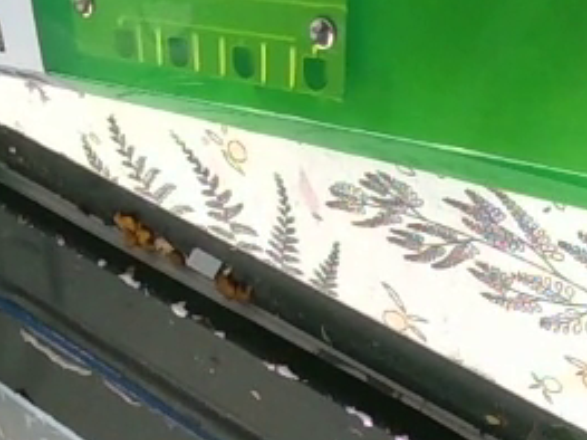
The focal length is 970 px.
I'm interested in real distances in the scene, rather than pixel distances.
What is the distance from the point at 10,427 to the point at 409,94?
350mm

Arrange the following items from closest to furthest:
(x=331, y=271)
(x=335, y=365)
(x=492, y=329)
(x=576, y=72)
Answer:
(x=576, y=72) → (x=492, y=329) → (x=331, y=271) → (x=335, y=365)

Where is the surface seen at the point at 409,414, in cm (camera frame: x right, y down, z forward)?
(4.0, 6.7, 33.0)

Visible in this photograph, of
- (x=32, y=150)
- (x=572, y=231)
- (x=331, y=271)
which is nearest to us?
(x=572, y=231)

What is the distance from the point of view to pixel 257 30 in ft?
0.888

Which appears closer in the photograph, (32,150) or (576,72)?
(576,72)

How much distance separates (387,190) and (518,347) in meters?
0.059

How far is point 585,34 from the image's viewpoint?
0.733 ft

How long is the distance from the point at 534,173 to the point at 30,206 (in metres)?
0.244

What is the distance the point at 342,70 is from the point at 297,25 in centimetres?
1.7

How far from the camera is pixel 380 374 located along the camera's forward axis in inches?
13.07

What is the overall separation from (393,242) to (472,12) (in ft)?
0.256

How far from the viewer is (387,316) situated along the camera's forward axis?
1.003 feet

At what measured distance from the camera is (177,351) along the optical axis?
0.384 m

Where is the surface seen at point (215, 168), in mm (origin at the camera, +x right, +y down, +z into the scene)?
(-26, -16, 323)

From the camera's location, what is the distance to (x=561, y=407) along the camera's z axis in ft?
0.920

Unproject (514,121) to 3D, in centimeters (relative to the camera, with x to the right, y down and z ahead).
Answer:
(5.4, -2.3, 24.1)

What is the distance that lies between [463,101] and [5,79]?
19.7 cm

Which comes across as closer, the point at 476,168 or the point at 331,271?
the point at 476,168

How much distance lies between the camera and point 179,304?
372mm

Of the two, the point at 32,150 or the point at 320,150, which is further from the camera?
the point at 32,150

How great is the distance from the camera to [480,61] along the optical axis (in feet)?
0.787

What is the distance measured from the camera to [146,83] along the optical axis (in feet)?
0.988
